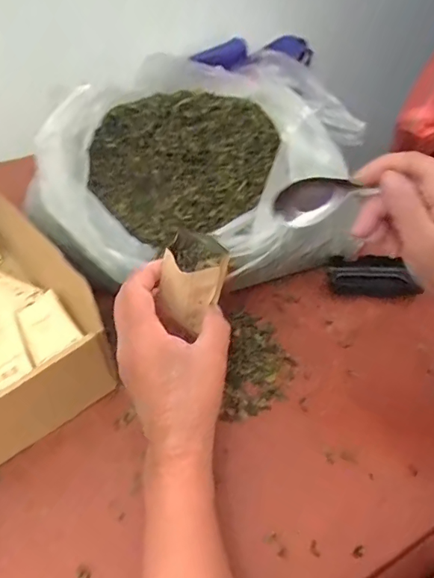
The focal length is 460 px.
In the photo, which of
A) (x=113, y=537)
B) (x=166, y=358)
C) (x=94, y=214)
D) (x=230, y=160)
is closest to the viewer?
(x=166, y=358)

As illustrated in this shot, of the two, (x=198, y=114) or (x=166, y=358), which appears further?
(x=198, y=114)

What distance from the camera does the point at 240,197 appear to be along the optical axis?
0.550 meters

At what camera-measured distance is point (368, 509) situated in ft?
1.214

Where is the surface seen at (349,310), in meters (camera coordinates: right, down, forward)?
(0.146, 0.024, 0.511)

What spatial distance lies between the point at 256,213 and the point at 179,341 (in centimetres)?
22.4

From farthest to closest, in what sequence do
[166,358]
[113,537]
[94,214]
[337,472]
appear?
[94,214], [337,472], [113,537], [166,358]

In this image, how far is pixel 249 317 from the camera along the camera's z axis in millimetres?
497

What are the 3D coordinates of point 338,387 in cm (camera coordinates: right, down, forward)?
(11.7, 9.5, 44.2)

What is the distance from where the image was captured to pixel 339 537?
14.14 inches

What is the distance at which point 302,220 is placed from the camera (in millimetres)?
387

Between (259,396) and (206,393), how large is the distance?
0.427 ft

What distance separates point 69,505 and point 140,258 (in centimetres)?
21.2

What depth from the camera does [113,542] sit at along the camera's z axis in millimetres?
347

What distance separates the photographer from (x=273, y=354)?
464 mm

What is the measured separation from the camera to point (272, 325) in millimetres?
491

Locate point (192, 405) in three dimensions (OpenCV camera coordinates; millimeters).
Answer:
(-17, 80, 314)

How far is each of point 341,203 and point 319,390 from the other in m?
0.181

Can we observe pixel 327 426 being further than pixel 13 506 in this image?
Yes

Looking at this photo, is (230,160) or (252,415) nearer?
(252,415)

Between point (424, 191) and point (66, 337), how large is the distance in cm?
33.7

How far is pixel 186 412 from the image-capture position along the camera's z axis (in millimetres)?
313

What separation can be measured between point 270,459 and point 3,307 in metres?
0.307
